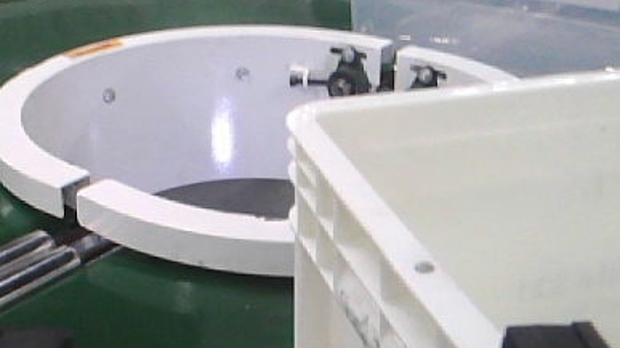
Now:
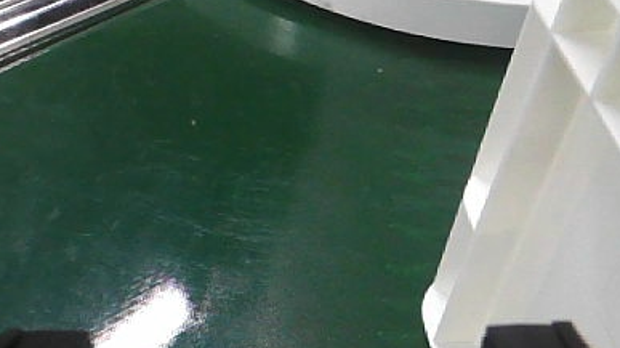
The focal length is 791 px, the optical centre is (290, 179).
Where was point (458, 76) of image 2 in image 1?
hidden
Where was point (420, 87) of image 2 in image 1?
[280, 314]
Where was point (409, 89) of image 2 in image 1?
[271, 317]
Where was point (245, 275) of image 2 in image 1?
out of view
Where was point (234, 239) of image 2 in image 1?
out of view
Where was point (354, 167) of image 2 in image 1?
out of view
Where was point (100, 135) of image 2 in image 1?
out of view
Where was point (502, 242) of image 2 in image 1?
out of view
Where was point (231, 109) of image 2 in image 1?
out of view
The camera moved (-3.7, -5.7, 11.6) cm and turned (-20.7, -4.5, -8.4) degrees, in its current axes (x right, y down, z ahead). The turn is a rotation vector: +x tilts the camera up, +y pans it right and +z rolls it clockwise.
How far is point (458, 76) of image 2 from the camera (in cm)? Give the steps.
Same point in image 1: hidden, so can't triangulate
Depth by eye ≈ 47.8 cm
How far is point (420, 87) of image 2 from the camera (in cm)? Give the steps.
Same point in image 1: (280, 314)
Lens distortion: small
Without the rotation = (280, 314) rotated by (20.7, 4.5, 8.4) degrees = (344, 28)
Shift in x = 344 − 420 = -76 px
Pixels from centre = 344 − 290 = 54 px
Depth = (focal length × move right − pixels from centre × move ahead) / shift = (791 × (-3.7) − 54 × 11.6) / (-76) = (-2926.7 − 626.4) / (-76) = -3553.1 / (-76) = 46.8 cm
